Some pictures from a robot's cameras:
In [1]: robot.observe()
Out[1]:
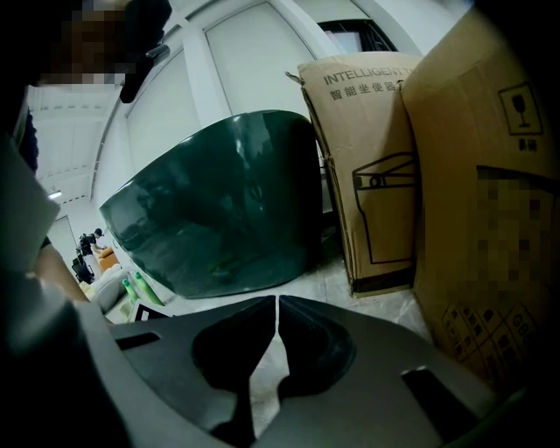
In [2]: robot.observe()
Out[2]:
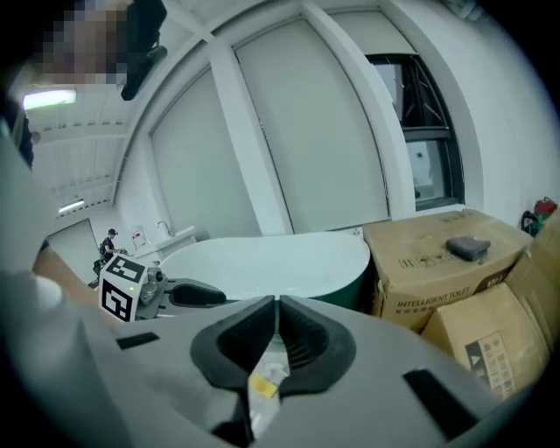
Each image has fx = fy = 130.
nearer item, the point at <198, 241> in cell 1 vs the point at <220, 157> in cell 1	the point at <220, 157> in cell 1
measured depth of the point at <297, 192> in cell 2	100.4 centimeters
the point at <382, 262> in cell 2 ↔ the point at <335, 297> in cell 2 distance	17.7 centimeters
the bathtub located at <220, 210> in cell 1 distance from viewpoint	30.9 centimeters
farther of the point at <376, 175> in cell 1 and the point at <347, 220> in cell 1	the point at <347, 220> in cell 1
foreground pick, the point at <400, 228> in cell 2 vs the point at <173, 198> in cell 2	the point at <400, 228> in cell 2
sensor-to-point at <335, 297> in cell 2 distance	34.6 centimeters
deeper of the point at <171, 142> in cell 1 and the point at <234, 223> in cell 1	the point at <171, 142> in cell 1
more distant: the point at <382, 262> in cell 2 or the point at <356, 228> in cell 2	the point at <356, 228> in cell 2
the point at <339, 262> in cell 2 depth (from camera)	63.6 centimeters
